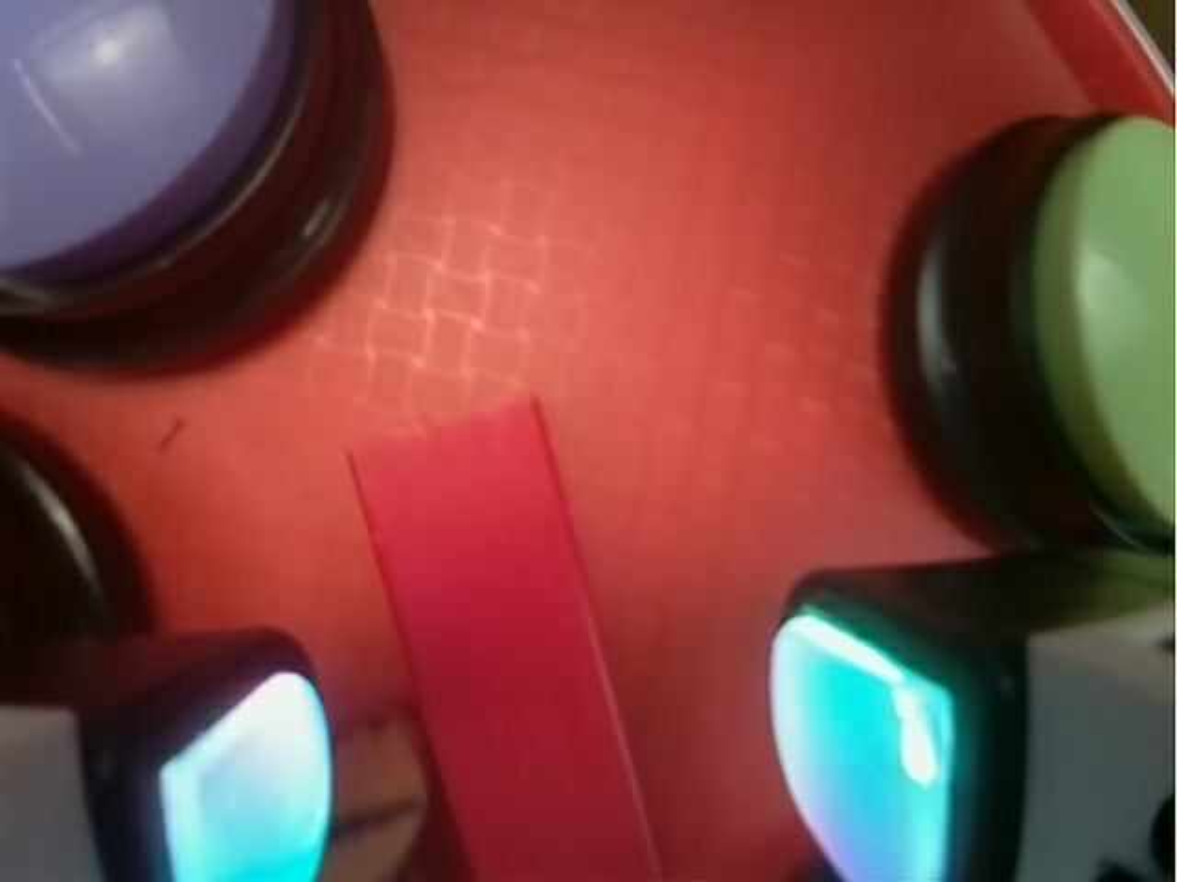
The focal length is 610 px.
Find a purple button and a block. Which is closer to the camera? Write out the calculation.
Purple button: at (146, 113), depth ≈ 6.7 cm
Block: at (506, 644), depth ≈ 8.8 cm
Compare the depths: 6.7 < 8.8
Answer: purple button
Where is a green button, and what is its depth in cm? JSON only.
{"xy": [1093, 333], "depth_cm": 7.8}
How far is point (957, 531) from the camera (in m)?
0.11
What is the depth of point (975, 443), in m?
0.10
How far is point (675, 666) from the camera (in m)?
0.10
